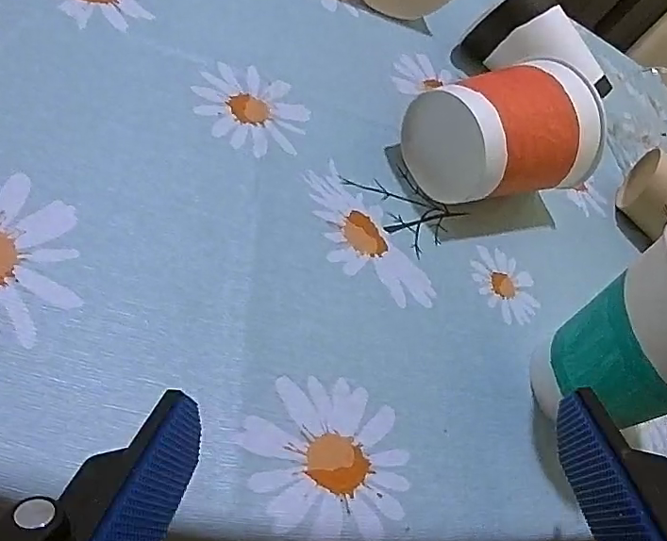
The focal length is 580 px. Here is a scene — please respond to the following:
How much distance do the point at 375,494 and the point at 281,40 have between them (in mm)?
224

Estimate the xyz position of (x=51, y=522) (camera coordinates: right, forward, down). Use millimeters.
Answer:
(-42, 73, 37)

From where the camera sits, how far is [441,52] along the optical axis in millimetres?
361

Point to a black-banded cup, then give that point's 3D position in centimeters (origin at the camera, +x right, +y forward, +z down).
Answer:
(531, 29), at (12.3, 32.9, -15.1)

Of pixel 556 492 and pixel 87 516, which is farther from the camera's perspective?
pixel 556 492

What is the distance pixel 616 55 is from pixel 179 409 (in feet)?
2.043

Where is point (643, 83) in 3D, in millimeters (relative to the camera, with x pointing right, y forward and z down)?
(236, 385, -143)

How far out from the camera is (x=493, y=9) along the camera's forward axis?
12.95 inches

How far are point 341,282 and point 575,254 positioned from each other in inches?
6.40

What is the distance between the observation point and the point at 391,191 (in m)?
0.268

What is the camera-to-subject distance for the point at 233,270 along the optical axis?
0.208 meters

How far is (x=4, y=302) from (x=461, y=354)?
0.175 metres

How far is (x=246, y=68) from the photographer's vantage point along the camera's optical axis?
266mm

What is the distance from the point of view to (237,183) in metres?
0.228

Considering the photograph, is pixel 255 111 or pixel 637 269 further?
pixel 255 111

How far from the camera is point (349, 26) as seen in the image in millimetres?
326

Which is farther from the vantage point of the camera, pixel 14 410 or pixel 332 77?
pixel 332 77

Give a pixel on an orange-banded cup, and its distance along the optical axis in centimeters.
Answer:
(503, 133), 24.1 centimeters

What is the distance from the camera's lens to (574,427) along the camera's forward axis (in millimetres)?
108
